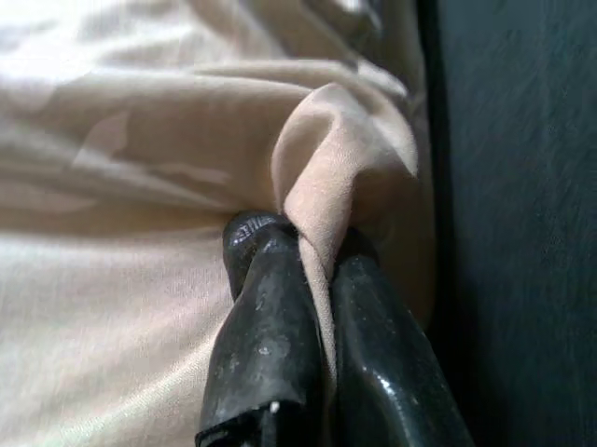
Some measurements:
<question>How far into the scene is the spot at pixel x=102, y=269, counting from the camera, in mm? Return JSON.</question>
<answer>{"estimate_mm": 99}</answer>
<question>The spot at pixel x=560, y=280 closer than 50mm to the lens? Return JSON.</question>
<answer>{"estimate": false}</answer>
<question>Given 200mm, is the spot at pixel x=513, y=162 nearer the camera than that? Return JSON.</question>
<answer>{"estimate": true}</answer>
